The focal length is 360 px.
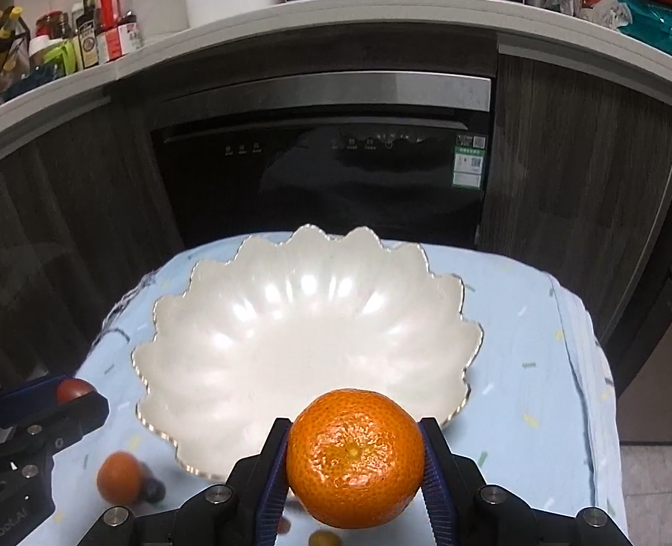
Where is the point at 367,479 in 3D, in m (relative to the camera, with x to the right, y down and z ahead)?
(0.008, 0.054, 0.081)

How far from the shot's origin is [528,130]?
0.43m

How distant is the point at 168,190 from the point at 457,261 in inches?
22.28

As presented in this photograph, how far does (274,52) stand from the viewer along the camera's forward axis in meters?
0.45

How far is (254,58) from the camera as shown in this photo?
0.46 meters

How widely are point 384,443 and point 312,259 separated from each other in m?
0.31

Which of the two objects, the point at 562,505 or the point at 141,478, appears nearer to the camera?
the point at 562,505

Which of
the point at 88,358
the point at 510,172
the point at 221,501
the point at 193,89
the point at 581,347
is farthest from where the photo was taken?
the point at 193,89

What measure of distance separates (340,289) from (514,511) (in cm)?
32.5

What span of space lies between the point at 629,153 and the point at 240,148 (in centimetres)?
62.4

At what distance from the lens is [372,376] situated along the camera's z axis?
296mm

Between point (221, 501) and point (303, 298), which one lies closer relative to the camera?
point (221, 501)

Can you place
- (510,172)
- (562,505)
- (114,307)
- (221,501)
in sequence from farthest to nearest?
1. (510,172)
2. (114,307)
3. (562,505)
4. (221,501)

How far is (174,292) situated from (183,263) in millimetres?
69

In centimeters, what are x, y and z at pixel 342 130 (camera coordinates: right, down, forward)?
(0.8, -21.9, 51.1)

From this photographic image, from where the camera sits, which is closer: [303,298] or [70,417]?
[70,417]

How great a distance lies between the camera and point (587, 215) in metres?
0.46

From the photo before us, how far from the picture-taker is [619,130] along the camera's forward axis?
1.200 feet

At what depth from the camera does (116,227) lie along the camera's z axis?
0.58 meters

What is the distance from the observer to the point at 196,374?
0.30 meters

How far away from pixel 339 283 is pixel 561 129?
0.39 m

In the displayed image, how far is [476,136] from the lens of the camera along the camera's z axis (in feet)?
1.50

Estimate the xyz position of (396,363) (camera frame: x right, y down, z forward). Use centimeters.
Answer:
(5.4, 8.0, 30.3)
